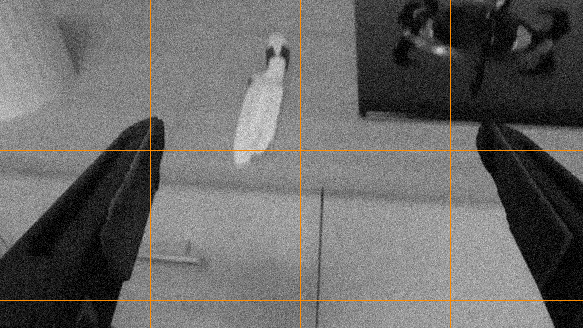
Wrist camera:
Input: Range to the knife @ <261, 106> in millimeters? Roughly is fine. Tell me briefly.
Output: Depth: 437 mm.
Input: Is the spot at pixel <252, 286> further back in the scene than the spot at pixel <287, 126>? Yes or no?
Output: yes
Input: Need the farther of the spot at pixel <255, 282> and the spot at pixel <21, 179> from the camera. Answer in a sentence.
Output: I think the spot at pixel <255, 282>.
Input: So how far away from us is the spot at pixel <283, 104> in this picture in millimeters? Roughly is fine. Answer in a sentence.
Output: I'd say 464 mm.
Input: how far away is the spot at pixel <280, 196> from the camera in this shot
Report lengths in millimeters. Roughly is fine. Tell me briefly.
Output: Somewhere near 428 mm.
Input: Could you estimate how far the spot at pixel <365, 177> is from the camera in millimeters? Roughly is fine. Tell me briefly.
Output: Approximately 386 mm.
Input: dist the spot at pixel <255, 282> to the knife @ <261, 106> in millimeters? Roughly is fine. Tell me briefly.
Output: Approximately 257 mm.
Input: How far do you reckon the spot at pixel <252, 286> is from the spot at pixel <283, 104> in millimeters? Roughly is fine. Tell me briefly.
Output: Around 263 mm, point to point.
